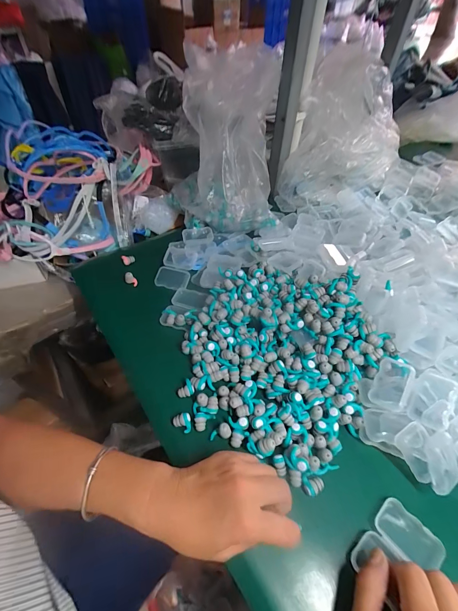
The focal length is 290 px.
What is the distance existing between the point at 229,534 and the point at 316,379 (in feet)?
0.61

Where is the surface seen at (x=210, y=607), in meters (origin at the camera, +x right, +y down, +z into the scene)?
(-0.033, 0.527, 0.508)

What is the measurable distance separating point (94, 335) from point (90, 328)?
2.4cm

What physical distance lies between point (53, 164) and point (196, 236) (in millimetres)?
328

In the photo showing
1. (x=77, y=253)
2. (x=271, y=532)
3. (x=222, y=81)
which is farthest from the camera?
(x=77, y=253)

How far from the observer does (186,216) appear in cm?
54.2

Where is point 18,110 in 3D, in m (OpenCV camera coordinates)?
(-0.811, -0.753, 1.121)

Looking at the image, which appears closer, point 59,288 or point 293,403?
point 293,403

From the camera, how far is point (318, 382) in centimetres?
35.1

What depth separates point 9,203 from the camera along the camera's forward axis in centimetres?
57.7

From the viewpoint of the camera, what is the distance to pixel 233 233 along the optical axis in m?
0.54

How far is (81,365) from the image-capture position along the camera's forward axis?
932 mm

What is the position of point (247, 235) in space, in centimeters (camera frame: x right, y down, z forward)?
(3.6, -13.4, 55.5)

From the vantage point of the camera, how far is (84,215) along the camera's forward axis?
57.8 cm

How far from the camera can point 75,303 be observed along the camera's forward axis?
572 millimetres

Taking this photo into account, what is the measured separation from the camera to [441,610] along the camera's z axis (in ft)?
0.67

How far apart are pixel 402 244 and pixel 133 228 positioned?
49.9cm

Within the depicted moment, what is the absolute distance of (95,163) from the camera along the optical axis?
537mm

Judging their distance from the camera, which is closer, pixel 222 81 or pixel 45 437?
pixel 45 437

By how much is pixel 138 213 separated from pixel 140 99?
8.57 inches

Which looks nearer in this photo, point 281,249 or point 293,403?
point 293,403

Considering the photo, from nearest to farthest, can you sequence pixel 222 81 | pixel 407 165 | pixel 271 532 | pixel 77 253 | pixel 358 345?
pixel 271 532 < pixel 358 345 < pixel 222 81 < pixel 77 253 < pixel 407 165

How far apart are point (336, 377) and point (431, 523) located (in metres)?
0.16
